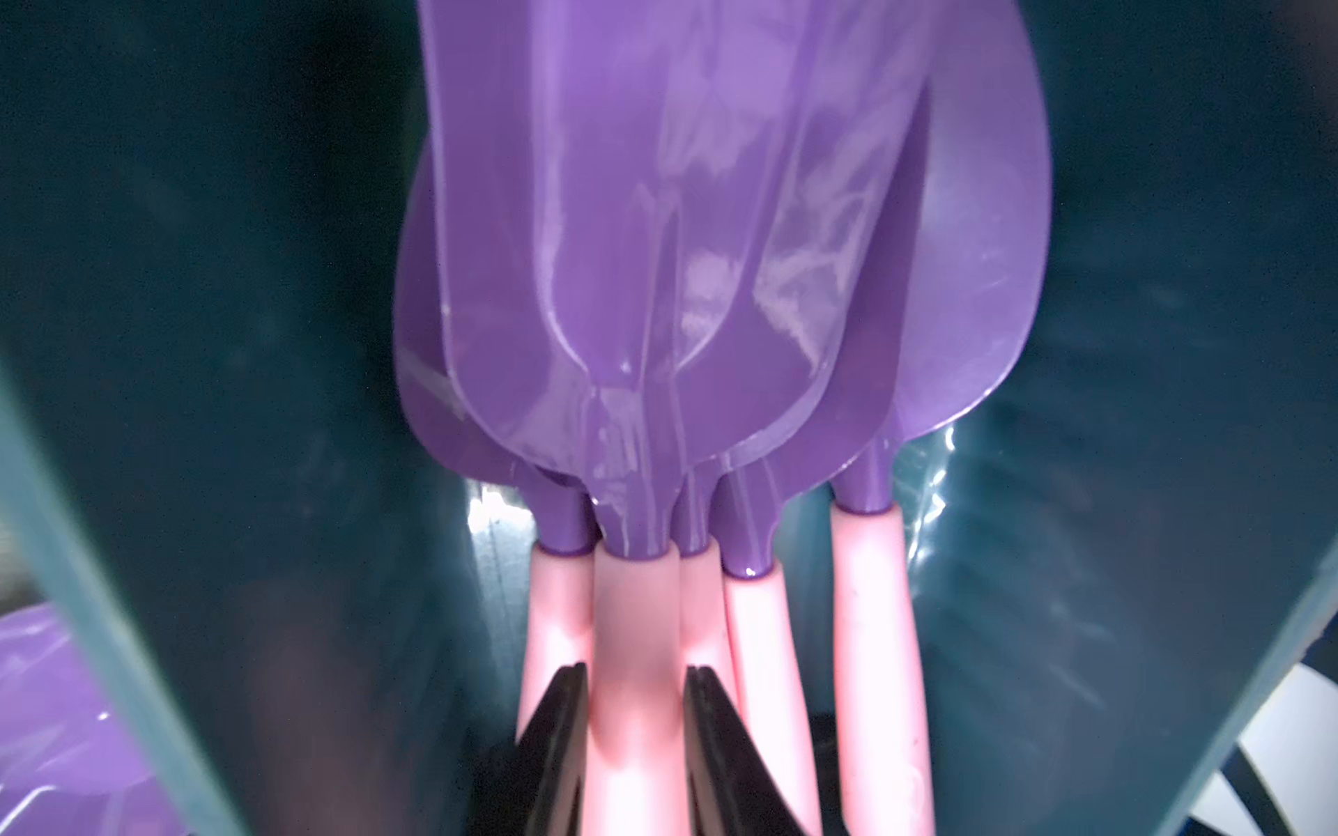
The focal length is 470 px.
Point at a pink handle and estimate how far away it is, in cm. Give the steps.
Pixel: (880, 680)
Endpoints: (835, 674), (921, 667)
Apparent size = √((921 − 835)² + (674 − 667)²) = 86 px
Physical size ≈ 2.1 cm
Depth = focal length × physical size ÷ apparent size = 470 × 2.1 ÷ 86 = 11.5 cm
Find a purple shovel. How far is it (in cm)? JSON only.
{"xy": [100, 805], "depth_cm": 12.9}
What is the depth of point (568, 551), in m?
0.101
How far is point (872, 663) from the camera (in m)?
0.115
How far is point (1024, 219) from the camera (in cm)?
8.9
